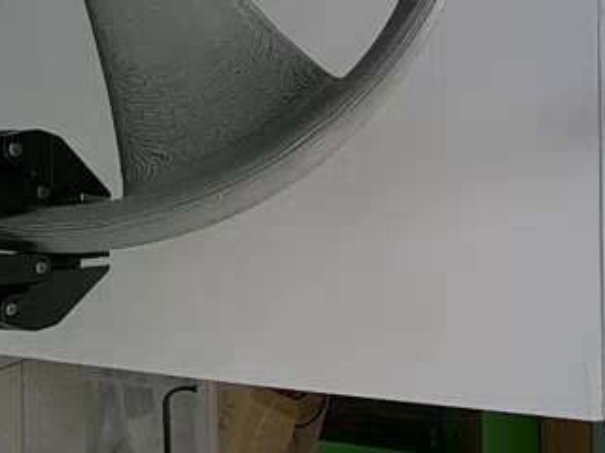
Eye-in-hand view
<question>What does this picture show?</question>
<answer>It shows a black gripper holding the rim of a gray, wheel-like object over a plain white surface.</answer>
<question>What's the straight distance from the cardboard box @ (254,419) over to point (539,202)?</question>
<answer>0.631 m</answer>
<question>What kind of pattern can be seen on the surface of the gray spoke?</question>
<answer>It has fine, wavy dark lines that look a bit like wood grain.</answer>
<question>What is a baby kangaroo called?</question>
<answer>A joey</answer>
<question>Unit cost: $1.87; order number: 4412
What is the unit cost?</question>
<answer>The unit cost is $1.87.</answer>
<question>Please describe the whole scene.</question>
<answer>A black two-fingered gripper on the left is closed around the rim of a gray, wheel-like object with wide spokes. Behind it is a large, plain white surface. Along the bottom are a clear plastic container, some brown cardboard and some green items.</answer>
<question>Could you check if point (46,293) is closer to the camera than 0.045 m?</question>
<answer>Nope</answer>
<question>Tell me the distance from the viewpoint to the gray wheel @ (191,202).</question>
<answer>0.112 m</answer>
